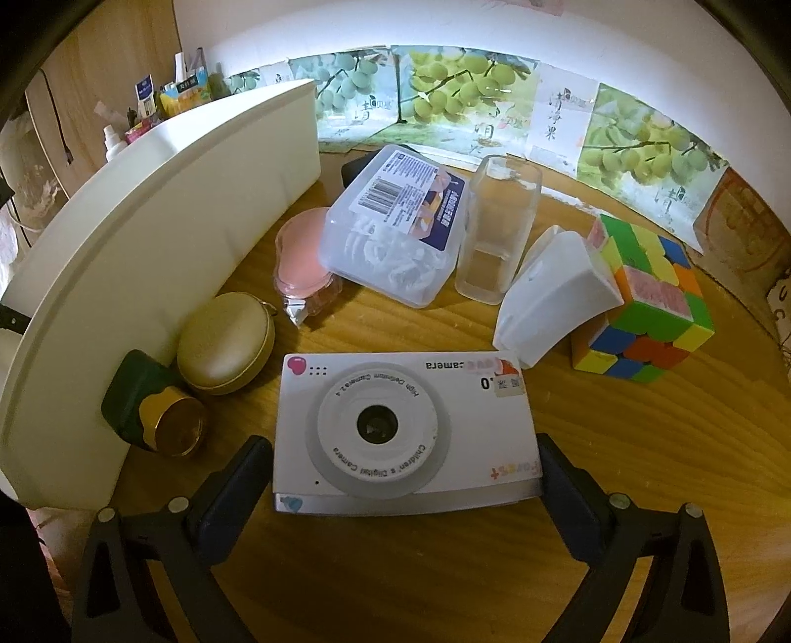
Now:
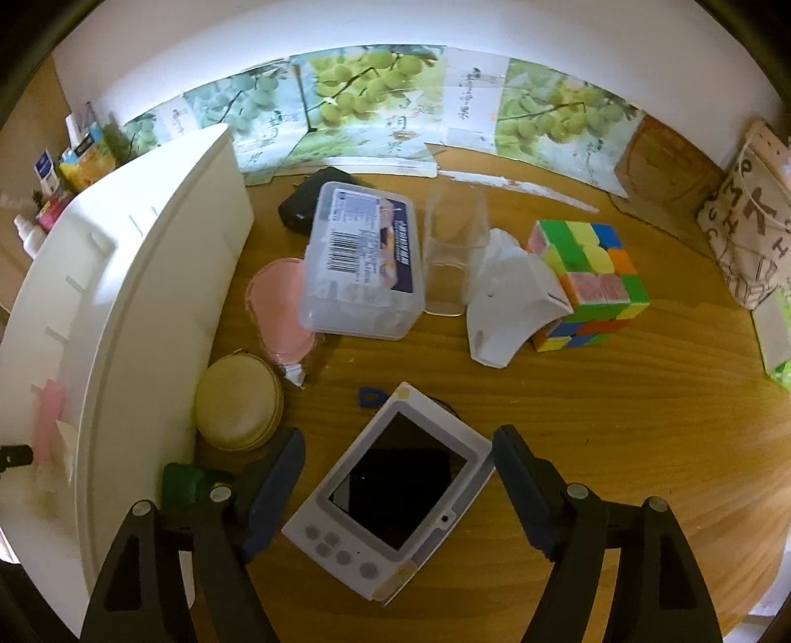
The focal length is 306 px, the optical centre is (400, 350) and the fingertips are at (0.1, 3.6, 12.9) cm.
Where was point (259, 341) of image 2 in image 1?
[275, 270]
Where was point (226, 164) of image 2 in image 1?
[300, 112]
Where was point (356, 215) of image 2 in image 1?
[408, 173]
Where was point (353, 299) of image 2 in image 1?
[376, 240]
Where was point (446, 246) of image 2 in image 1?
[494, 225]
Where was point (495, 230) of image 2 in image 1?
[553, 227]
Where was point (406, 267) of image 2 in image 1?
[444, 228]
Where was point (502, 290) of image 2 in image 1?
[546, 270]
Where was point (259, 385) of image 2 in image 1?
[251, 327]
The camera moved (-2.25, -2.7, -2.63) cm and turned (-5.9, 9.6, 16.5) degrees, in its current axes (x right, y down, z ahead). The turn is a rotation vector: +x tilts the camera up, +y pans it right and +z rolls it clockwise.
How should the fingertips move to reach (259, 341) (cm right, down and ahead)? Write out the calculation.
Match in image 1: (275, 270)
Lens distortion: small
Without the rotation = (275, 270) rotated by (5.9, -9.6, -16.5) degrees = (180, 278)
Parallax in x = 180 - 259 = -79 px
Pixels from centre = 180 - 400 = -220 px
Depth = (focal length × move right - pixels from centre × move ahead) / parallax = (306 × (-2.25) - (-220) × (-2.63)) / (-79) = (-688.5 - 578.6) / (-79) = -1267.1 / (-79) = 16.0 cm
Right of the camera ≈ -8.0 cm
Down from the camera ≈ -0.5 cm
From the fingertips = (right, down, depth) - fingertips = (-8.0, -0.5, 16.0) - (0.1, 3.6, 12.9) = (-8.1, -4.1, 3.1) cm
Is that point where the fingertips would close? no
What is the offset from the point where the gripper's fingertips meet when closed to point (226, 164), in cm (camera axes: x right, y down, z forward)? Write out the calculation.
Match in image 1: (300, 112)
Lens distortion: too large to triangulate
Estimated depth ≈ 14.7 cm
Right of the camera ≈ -11.3 cm
Down from the camera ≈ -12.0 cm
From the fingertips = (right, down, depth) - fingertips = (-11.3, -12.0, 14.7) - (0.1, 3.6, 12.9) = (-11.4, -15.6, 1.8) cm
Is that point where the fingertips would close? no
